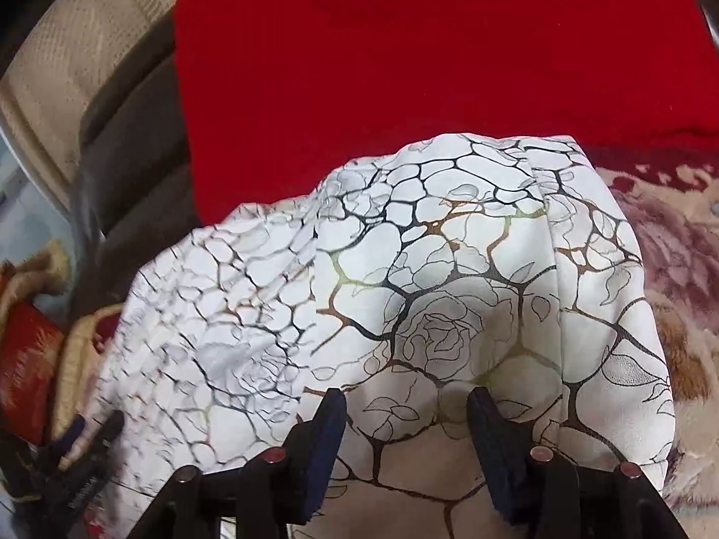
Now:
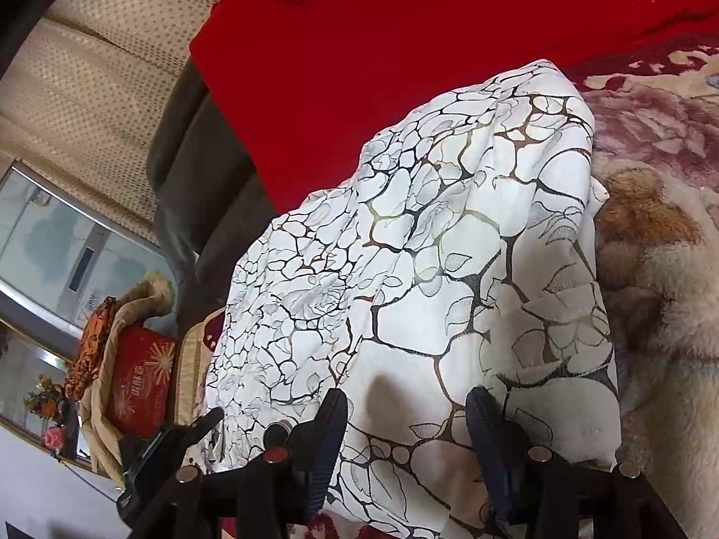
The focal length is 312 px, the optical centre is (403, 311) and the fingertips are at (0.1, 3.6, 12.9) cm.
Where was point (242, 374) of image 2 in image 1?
[138, 434]
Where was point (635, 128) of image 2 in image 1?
[650, 248]
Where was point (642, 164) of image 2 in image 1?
[666, 300]
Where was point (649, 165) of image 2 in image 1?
[671, 302]
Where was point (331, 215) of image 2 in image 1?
[268, 246]
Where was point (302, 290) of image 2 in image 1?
[223, 345]
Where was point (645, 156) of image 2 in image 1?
[665, 288]
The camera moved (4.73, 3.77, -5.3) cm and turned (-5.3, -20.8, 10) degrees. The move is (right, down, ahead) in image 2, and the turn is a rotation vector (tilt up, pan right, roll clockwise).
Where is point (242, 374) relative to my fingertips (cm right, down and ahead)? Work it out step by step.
In image 1: (138, 434)
Lens distortion: too large to triangulate
Estimated depth ≈ 27.3 cm
Right of the camera ≈ -15.7 cm
Down from the camera ≈ 6.2 cm
Offset = (right, down, depth) − fingertips = (-15.7, 6.2, 27.3) − (0.1, 3.6, 12.9) = (-15.8, 2.6, 14.4) cm
Would closing now pinch that exact spot? no
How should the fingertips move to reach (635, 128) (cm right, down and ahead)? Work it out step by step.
In image 1: (650, 248)
Lens distortion: too large to triangulate
Estimated depth ≈ 13.7 cm
Right of the camera ≈ 15.5 cm
Down from the camera ≈ -12.2 cm
Offset = (right, down, depth) − fingertips = (15.5, -12.2, 13.7) − (0.1, 3.6, 12.9) = (15.4, -15.8, 0.8) cm
Would closing now pinch that exact spot? no
